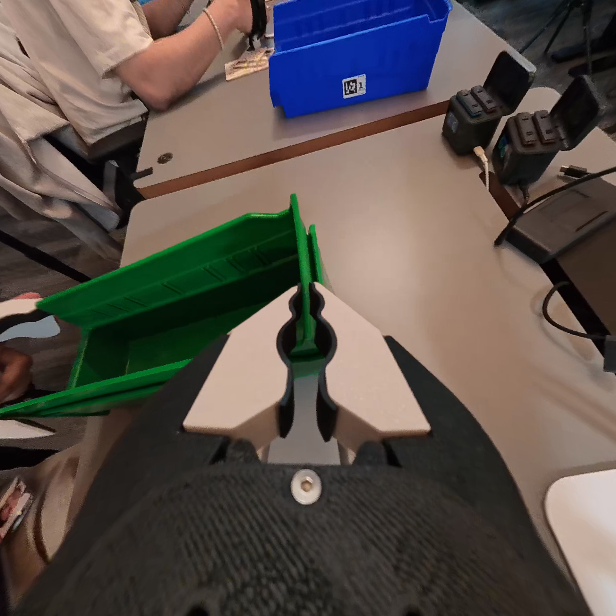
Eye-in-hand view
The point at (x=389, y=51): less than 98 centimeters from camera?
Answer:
Yes
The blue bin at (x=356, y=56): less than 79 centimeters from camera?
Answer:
Yes
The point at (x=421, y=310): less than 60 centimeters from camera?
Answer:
Yes
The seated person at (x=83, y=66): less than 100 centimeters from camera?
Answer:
Yes
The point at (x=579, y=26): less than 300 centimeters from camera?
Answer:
Yes
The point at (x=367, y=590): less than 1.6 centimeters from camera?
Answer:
No
